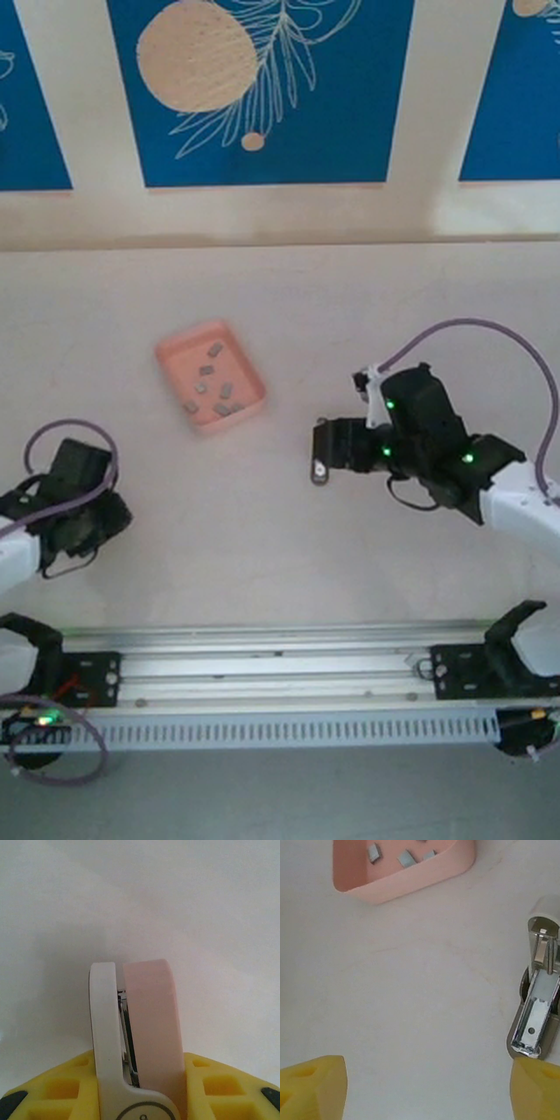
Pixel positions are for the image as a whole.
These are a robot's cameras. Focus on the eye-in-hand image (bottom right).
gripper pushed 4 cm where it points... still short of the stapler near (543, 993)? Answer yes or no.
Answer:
Yes
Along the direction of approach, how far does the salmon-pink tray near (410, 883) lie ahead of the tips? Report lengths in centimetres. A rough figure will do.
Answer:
21
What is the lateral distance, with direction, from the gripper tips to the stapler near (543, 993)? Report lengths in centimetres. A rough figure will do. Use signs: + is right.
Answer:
7
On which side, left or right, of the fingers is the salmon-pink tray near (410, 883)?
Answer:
left
